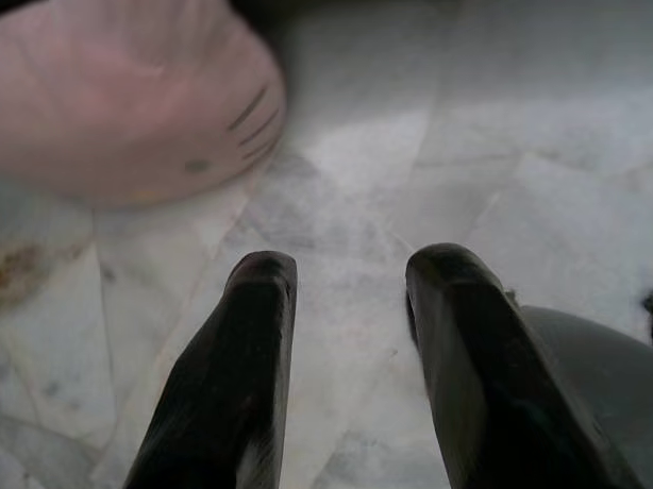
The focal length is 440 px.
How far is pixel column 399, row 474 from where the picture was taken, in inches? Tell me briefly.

Pixel column 399, row 474 is at a depth of 25.4 in.

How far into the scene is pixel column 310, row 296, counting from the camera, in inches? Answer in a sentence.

The camera is separated from pixel column 310, row 296 by 25.9 in.

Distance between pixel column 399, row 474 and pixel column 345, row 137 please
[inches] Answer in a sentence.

Measured point to point, pixel column 399, row 474 and pixel column 345, row 137 are 20.0 in apart.

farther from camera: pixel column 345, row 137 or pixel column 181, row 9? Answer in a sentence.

In this photo, of pixel column 345, row 137 and pixel column 181, row 9, the more distant one is pixel column 345, row 137.

